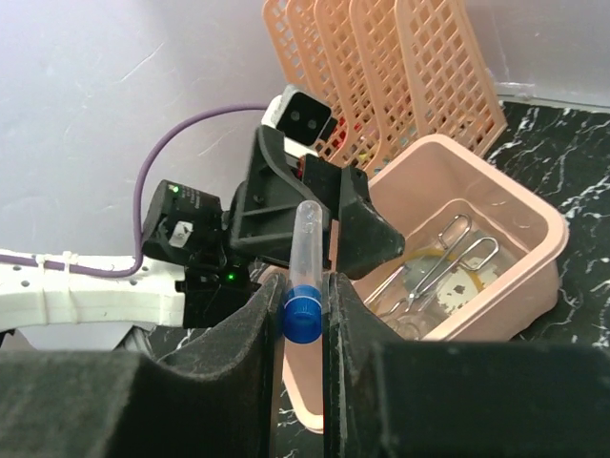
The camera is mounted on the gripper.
the blue-capped tube seen at (307, 239) distance from viewpoint - 17 cm
lens-to-pink tub seen at (535, 215) distance - 35 cm
point-to-point distance the spot at (123, 196)–the spot at (525, 212) - 70 cm
